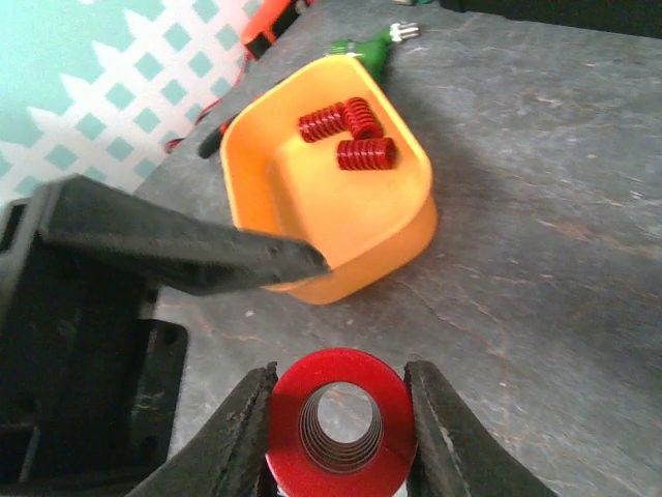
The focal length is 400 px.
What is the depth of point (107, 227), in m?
0.12
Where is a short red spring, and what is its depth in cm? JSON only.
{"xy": [370, 154], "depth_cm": 37.1}
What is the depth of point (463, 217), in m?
0.32
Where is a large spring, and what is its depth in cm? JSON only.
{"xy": [362, 123], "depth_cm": 39.2}
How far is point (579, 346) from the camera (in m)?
0.25
